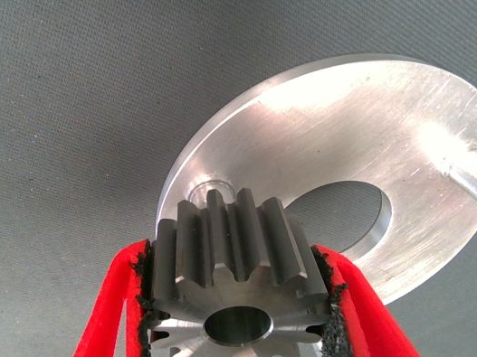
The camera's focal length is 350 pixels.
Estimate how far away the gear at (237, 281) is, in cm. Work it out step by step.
Real size: about 3.7 cm
Edge pixels: (153, 281), (322, 281)
Size in the image = 322 - 153 = 169 px
Depth = focal length * real size / size in the image = 350 * 3.7 / 169 = 7.7 cm
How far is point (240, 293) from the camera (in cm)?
7.4
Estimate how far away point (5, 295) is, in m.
0.142
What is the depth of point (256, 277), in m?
0.072
